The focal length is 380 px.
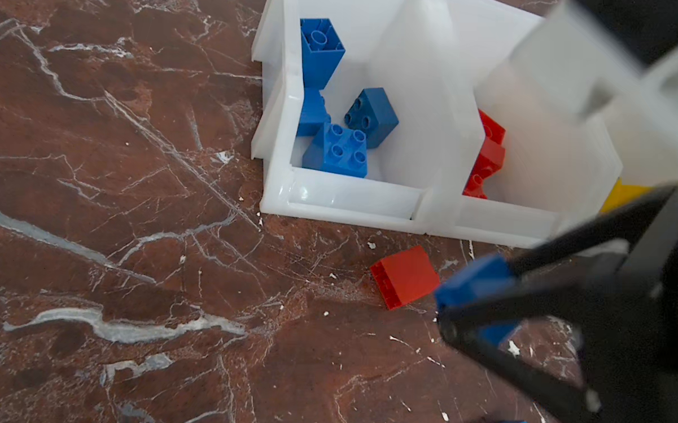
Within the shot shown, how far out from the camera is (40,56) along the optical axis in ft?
0.753

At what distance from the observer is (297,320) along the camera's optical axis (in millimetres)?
239

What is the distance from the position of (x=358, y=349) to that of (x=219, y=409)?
0.095 metres

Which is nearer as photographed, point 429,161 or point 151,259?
point 151,259

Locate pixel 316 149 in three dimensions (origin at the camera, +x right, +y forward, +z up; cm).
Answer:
(-1.7, 26.7, 3.9)

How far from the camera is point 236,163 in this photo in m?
0.267

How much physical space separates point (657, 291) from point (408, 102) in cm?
21.0

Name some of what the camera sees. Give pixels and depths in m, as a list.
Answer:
- containers [353,201]: 0.251 m

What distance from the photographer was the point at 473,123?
0.874 ft

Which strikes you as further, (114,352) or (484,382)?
(484,382)

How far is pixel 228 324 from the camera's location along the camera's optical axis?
0.712 feet

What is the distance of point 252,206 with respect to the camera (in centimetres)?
25.8

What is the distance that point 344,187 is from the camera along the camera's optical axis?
24.7 cm

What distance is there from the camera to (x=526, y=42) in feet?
0.471

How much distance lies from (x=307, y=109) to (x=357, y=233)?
95 mm

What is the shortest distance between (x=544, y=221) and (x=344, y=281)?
15.9cm

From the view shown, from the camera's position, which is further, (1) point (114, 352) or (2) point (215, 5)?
(2) point (215, 5)

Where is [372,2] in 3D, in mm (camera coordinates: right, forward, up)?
(23, 321, 153)
